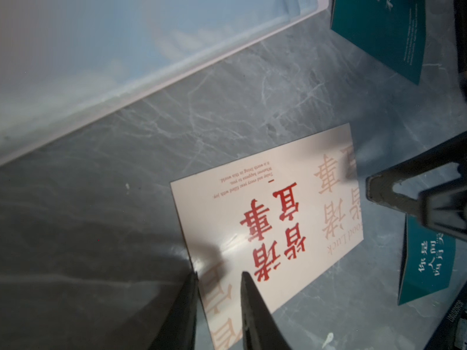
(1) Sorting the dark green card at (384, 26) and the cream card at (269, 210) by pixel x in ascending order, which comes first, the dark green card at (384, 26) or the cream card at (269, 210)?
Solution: the cream card
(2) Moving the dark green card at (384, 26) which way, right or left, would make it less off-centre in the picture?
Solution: left
